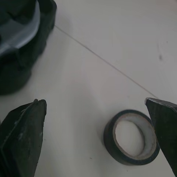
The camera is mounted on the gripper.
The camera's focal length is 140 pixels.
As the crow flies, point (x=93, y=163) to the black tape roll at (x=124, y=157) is 0.029 meters.
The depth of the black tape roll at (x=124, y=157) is 0.128 meters.
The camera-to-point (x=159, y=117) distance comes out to 0.084 meters.
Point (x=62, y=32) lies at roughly 0.215 meters from the camera.
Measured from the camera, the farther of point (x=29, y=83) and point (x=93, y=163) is point (x=29, y=83).
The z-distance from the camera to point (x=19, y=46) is 0.136 meters.
